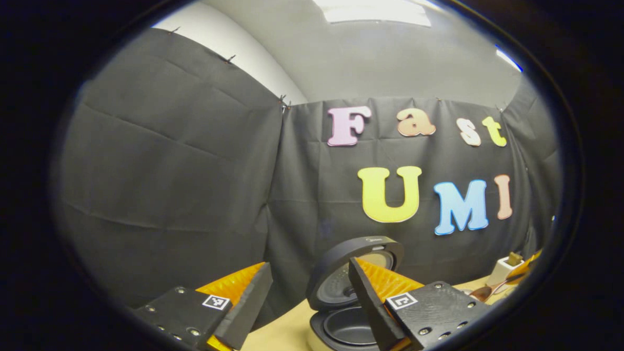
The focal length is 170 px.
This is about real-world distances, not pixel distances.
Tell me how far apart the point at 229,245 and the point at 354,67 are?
2.93 meters

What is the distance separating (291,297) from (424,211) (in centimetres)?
96.0

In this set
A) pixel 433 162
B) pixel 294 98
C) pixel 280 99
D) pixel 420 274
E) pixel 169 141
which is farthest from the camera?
pixel 294 98

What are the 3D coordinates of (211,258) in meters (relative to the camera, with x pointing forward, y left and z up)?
(0.586, 0.464, -0.432)

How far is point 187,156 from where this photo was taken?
0.58 metres

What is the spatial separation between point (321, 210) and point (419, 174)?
0.59 m

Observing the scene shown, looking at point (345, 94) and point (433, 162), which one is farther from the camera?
point (345, 94)

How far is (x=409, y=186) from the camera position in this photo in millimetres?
768

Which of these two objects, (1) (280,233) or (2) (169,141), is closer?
(2) (169,141)

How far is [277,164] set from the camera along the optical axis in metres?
1.09

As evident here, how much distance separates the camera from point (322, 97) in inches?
122.26

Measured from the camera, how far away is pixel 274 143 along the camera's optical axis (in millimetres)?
1141

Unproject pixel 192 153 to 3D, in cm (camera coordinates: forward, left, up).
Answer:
(61.0, 53.3, 11.4)

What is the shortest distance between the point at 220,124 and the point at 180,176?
1.258 feet

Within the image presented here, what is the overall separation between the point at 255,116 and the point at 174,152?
0.63 m

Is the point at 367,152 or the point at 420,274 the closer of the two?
the point at 420,274

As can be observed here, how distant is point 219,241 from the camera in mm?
653

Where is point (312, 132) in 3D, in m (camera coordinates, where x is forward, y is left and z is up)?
(1.118, -0.006, 0.332)

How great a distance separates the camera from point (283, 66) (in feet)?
7.37

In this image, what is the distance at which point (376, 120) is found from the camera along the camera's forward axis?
100.6 centimetres

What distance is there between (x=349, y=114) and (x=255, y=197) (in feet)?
2.86

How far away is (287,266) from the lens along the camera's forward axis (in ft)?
2.74

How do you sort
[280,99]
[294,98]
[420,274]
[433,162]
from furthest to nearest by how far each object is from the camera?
[294,98], [280,99], [433,162], [420,274]
